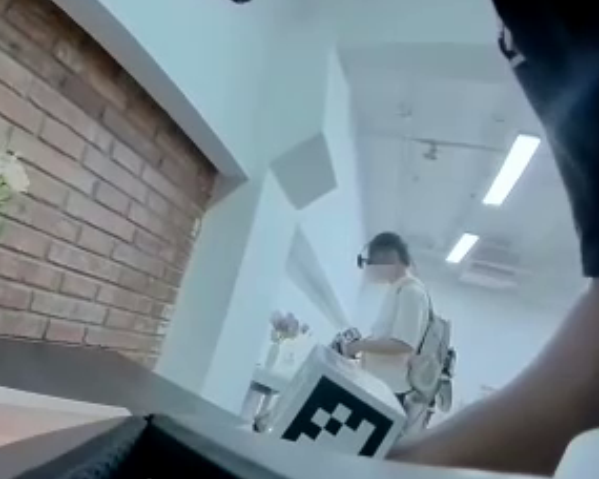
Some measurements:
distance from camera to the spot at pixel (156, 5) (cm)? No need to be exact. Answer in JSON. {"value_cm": 58}
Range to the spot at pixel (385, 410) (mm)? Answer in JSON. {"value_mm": 181}
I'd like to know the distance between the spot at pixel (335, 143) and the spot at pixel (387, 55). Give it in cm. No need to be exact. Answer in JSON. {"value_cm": 47}
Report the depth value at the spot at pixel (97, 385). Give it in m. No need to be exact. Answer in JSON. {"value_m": 0.43}
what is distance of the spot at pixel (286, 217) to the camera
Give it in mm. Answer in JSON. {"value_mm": 1356}
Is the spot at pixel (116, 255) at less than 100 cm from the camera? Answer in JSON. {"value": true}
